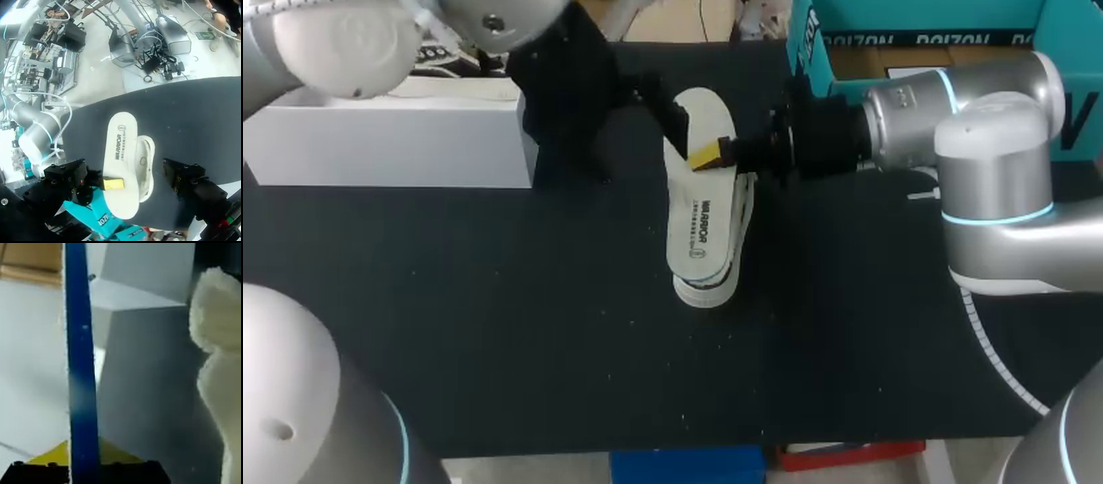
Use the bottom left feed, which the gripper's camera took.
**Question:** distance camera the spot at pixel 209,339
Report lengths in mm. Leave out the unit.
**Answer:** 131

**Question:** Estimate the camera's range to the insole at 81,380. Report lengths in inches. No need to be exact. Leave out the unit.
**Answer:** 3

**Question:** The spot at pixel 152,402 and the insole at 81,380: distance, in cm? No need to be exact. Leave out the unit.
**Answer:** 35

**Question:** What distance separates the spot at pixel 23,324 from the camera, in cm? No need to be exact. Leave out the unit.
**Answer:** 142

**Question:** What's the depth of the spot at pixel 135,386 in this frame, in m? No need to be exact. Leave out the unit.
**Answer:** 0.49

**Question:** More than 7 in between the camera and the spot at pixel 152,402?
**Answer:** yes

